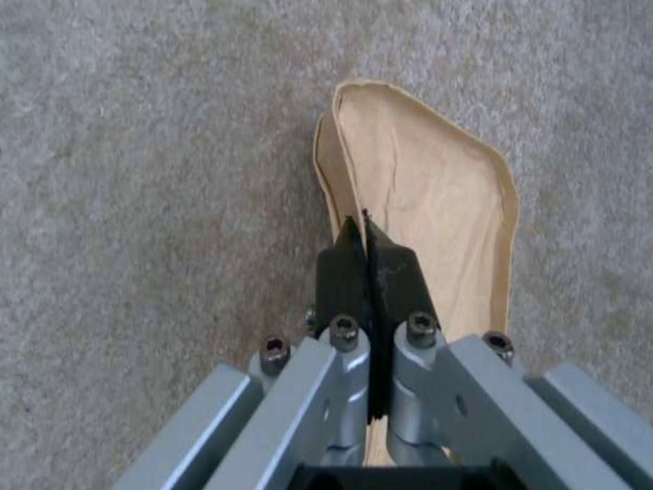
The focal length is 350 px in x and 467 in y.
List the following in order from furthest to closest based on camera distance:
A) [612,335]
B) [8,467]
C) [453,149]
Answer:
[612,335] > [453,149] > [8,467]

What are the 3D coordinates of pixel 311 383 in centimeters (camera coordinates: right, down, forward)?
(-0.3, 2.2, 7.3)

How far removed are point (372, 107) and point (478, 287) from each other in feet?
0.34

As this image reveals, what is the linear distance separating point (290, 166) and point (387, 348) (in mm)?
108

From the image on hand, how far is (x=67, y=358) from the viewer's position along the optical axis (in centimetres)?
14.8

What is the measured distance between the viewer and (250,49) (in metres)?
0.18

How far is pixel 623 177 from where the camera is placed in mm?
289

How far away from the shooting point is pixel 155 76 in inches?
6.42

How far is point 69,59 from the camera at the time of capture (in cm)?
15.1

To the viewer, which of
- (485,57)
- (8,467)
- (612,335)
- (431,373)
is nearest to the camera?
(431,373)

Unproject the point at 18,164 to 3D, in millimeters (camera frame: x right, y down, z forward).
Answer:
(-128, -25, 144)

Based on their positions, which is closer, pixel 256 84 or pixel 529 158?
pixel 256 84

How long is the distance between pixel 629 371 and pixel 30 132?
0.41m

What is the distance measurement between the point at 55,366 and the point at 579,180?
346 mm

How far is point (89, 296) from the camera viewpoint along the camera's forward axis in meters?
0.15

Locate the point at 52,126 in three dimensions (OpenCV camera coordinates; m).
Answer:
(-0.118, -0.038, 0.148)

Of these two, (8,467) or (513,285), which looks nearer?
(8,467)

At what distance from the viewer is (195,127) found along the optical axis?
169 mm

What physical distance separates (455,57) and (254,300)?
176 millimetres

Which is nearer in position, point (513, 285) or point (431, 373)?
point (431, 373)

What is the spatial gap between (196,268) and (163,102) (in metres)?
0.06

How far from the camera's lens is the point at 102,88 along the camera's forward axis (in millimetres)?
155

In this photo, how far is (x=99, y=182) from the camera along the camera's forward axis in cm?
15.4
